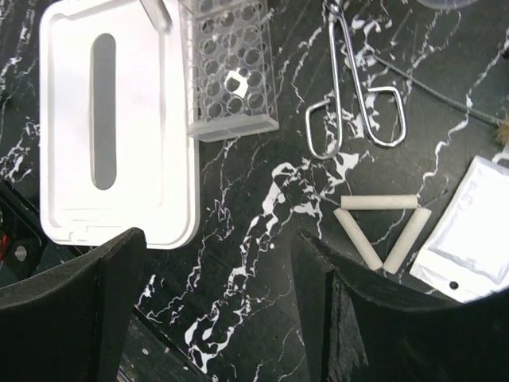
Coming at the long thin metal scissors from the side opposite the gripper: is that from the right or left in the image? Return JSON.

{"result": "right"}

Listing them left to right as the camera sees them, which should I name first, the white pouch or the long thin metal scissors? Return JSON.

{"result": "the long thin metal scissors"}

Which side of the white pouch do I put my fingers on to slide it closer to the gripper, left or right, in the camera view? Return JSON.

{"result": "right"}

